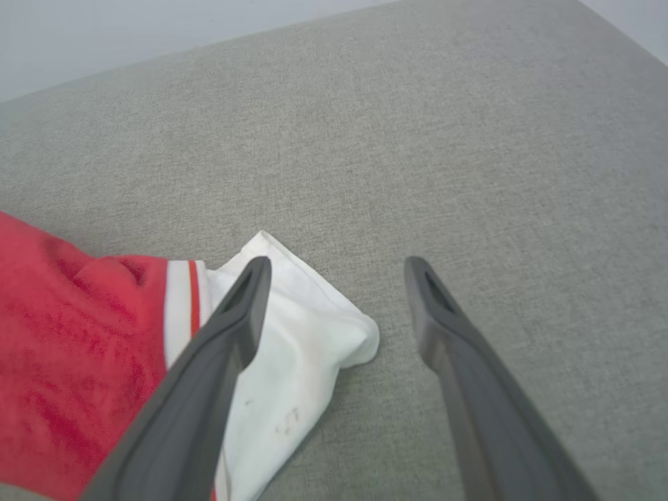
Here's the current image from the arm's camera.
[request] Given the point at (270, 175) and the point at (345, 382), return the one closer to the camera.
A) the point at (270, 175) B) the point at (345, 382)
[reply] B) the point at (345, 382)
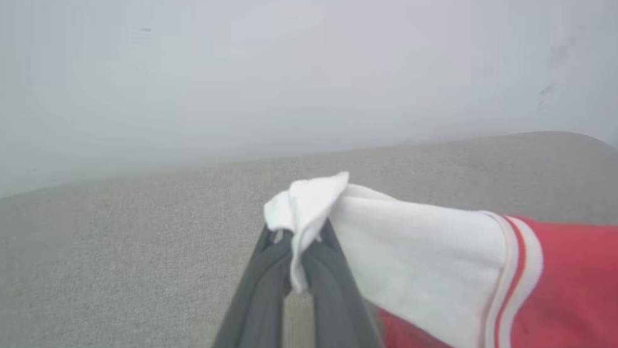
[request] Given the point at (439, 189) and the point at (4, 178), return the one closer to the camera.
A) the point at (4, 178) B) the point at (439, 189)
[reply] B) the point at (439, 189)
